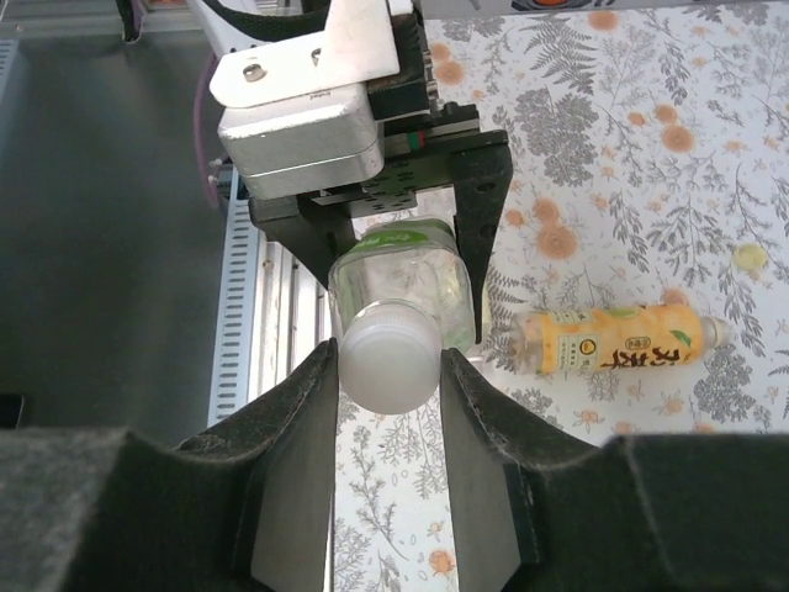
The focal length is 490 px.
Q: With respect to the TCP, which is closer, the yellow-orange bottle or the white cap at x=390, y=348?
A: The white cap
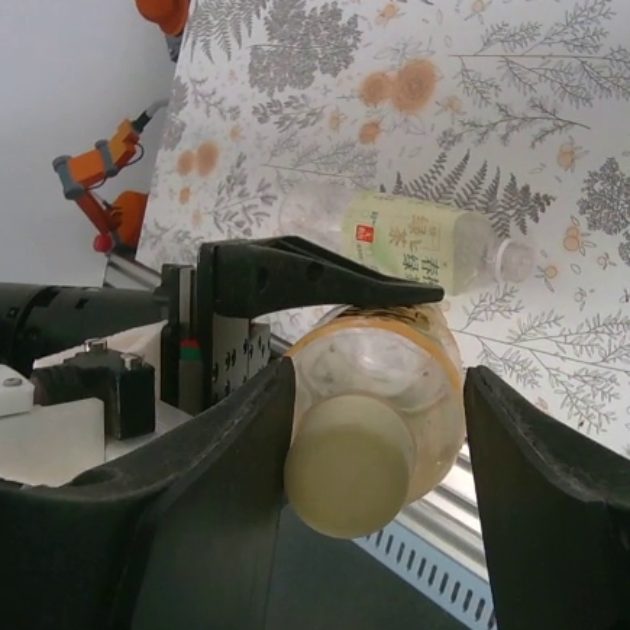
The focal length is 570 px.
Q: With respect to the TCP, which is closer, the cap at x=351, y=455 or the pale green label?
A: The cap
